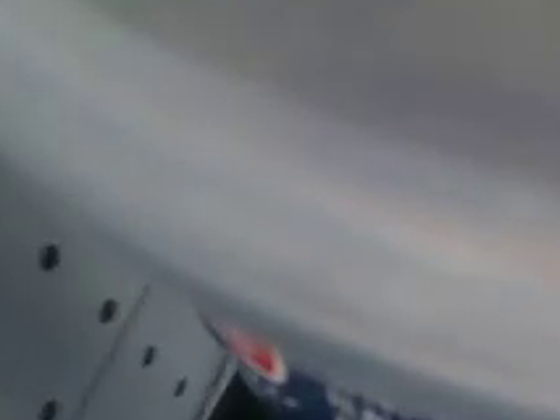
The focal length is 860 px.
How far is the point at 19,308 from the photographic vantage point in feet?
0.58

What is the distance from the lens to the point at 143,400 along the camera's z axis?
226mm

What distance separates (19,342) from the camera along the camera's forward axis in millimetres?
180

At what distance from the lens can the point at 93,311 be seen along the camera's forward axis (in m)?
0.20
